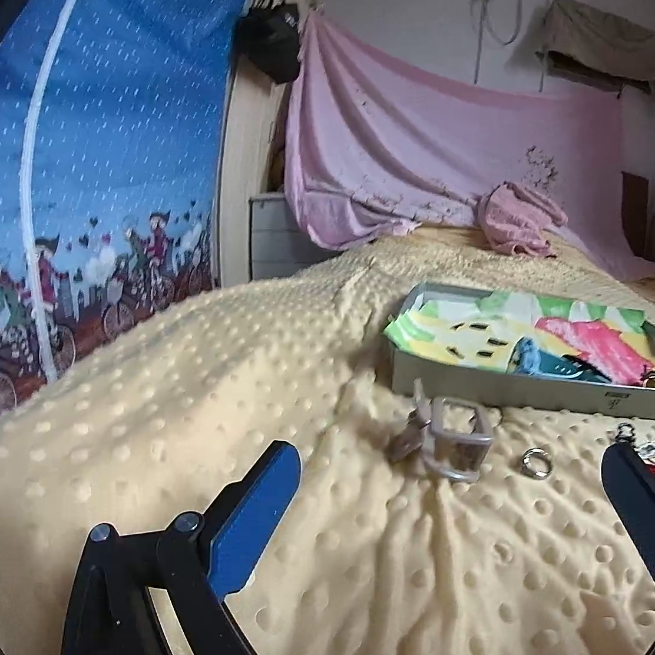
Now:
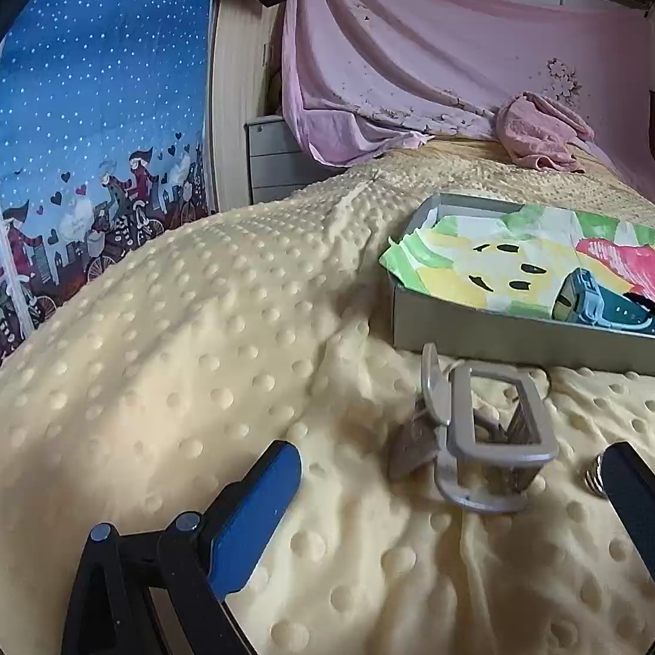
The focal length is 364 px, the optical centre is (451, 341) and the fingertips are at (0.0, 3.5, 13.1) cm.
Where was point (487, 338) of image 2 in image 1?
[457, 386]
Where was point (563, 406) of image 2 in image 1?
[508, 428]
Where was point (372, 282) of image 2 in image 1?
[375, 348]
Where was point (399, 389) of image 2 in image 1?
[396, 415]
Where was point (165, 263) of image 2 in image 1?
[213, 319]
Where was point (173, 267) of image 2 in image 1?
[220, 323]
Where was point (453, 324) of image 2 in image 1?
[434, 375]
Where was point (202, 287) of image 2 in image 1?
[249, 338]
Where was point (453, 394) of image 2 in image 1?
[432, 409]
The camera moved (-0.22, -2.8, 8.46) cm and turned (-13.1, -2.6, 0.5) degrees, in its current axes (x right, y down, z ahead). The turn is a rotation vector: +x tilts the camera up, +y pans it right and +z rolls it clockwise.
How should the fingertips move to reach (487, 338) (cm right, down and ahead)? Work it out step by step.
Match in image 1: (457, 386)
Lens distortion: small
With the camera's turn undone = (457, 386) rotated by (13.1, 2.6, -0.5) degrees = (474, 302)
Parallax in y = 302 − 338 = -36 px
Pixels from centre = 302 − 341 = -39 px
Depth = (focal length × move down − pixels from centre × move ahead) ÷ parallax = (364 × (-2.8) − (-39) × 8.46) ÷ (-36) = (-1019.2 − (-329.94)) ÷ (-36) = -689.26 ÷ (-36) = 19.1 cm
Right of the camera = (x − centre x) × depth ÷ focal length = (487 − 451) × 19.1 ÷ 364 = 1.9 cm
Down from the camera = (y − centre y) × depth ÷ focal length = (338 − 341) × 19.1 ÷ 364 = -0.2 cm
Offset = (right, down, depth) − fingertips = (1.9, -0.2, 19.1) − (0.0, 3.5, 13.1) = (1.9, -3.7, 6.0) cm
If I closed now, would that point be between the fingertips? no
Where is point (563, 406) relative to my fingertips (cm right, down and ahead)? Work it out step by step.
Match in image 1: (508, 428)
Lens distortion: small
With the camera's turn undone = (508, 428) rotated by (13.1, 2.6, -0.5) degrees = (524, 343)
Parallax in y = 343 − 406 = -63 px
Pixels from centre = 343 − 341 = 2 px
Depth = (focal length × move down − pixels from centre × move ahead) ÷ parallax = (364 × (-2.8) − 2 × 8.46) ÷ (-63) = (-1019.2 − 16.92) ÷ (-63) = -1036.12 ÷ (-63) = 16.4 cm
Right of the camera ≈ 5.3 cm
Down from the camera ≈ 3.1 cm
Offset = (right, down, depth) − fingertips = (5.3, 3.1, 16.4) − (0.0, 3.5, 13.1) = (5.3, -0.4, 3.3) cm
If I closed now, would that point be between the fingertips? no
